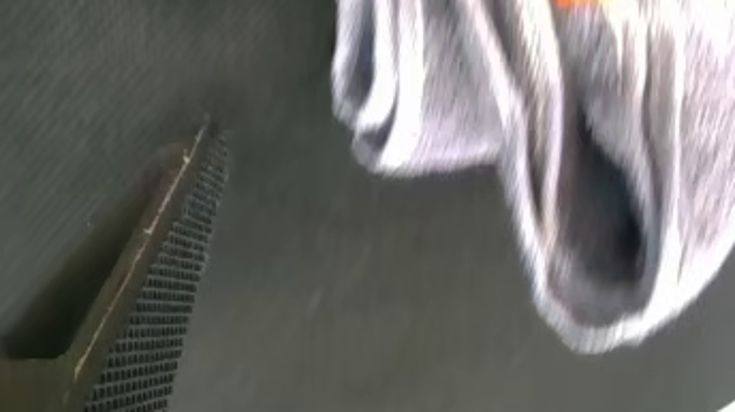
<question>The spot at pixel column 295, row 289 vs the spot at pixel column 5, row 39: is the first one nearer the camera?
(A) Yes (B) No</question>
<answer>B</answer>
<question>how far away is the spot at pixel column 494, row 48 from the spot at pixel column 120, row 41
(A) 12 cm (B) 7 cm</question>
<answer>B</answer>
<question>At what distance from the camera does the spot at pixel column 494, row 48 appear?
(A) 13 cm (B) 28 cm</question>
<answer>A</answer>
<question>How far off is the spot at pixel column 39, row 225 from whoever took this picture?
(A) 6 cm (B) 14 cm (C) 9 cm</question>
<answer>B</answer>
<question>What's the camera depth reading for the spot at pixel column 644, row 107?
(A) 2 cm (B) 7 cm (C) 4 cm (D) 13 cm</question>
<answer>D</answer>
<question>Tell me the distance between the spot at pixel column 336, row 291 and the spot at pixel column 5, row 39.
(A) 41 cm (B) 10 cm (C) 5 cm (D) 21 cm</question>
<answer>B</answer>
